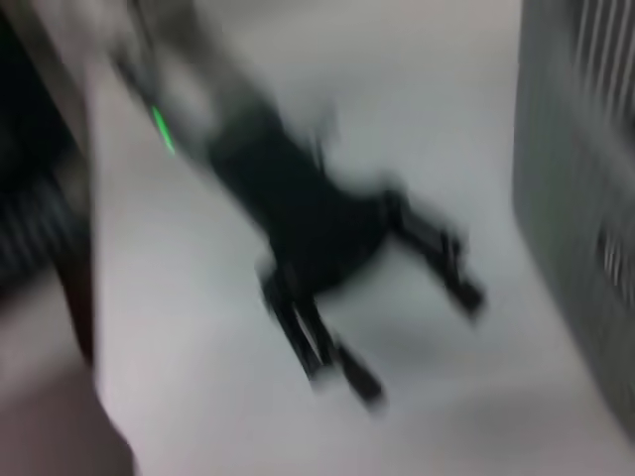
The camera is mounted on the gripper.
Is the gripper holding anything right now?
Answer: No, its dark fingers look open and nothing can be seen between them.
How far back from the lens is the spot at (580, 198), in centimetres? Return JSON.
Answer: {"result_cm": 30.4}
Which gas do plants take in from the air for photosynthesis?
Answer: Carbon dioxide
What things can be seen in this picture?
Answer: A dark gripper, a pale surface, a grey ridged object, a small green streak and some dark shapes at the left edge.
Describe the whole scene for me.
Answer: The photo is very blurry and shows a dark gripper with open fingers over a plain, pale surface. A grey object with ridges or slots stands along the right side, and the left edge is dark. A small bright green streak shows near the upper part of the gripper's arm.
